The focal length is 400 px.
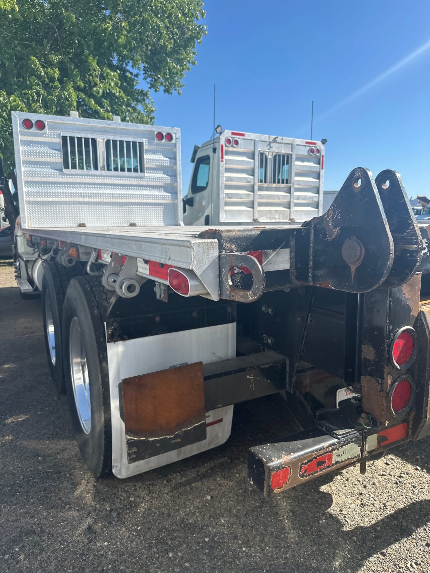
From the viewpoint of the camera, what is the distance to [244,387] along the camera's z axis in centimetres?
251

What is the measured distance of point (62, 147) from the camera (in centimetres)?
476

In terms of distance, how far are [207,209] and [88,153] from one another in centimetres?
228

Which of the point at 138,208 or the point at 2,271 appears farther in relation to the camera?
the point at 2,271

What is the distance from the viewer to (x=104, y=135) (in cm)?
488

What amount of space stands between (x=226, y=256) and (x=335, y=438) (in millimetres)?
1049

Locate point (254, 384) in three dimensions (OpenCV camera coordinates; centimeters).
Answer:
(25, 61, 252)

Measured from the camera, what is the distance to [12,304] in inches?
365

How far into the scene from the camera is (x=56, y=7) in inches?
443

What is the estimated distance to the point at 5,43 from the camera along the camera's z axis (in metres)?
10.9

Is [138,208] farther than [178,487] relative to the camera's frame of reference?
Yes

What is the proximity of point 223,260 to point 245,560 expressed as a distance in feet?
5.54

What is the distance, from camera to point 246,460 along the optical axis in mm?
3092

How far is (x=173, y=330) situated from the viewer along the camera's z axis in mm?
2557

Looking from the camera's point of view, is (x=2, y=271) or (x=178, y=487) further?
(x=2, y=271)

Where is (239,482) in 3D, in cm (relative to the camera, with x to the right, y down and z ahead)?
(17, 136, 280)

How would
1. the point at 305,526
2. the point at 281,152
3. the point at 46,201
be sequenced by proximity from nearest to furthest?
the point at 305,526 → the point at 46,201 → the point at 281,152

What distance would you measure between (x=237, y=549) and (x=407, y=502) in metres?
1.15

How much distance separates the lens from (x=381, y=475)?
2855 mm

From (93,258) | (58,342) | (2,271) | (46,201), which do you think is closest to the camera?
(93,258)

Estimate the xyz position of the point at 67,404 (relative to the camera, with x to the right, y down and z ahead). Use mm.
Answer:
(-1425, 1147, 3916)

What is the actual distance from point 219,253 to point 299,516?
1881mm

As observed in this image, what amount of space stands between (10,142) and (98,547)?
38.6 feet
